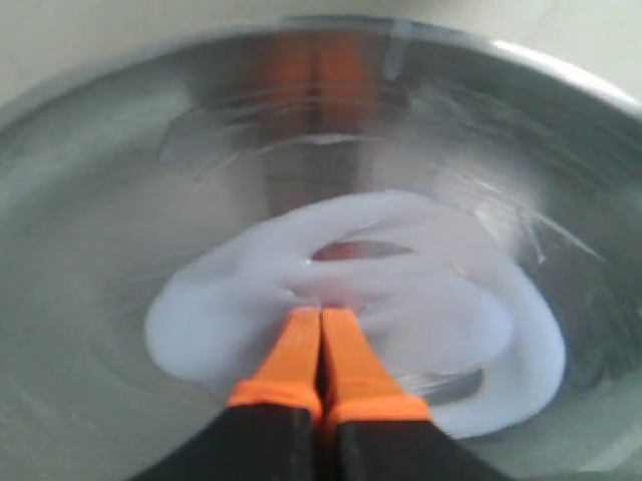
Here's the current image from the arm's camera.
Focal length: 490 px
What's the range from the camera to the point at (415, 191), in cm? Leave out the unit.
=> 11.7
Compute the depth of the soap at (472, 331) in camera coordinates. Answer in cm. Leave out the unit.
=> 12.4
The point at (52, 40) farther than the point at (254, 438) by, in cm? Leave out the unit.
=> 4.2
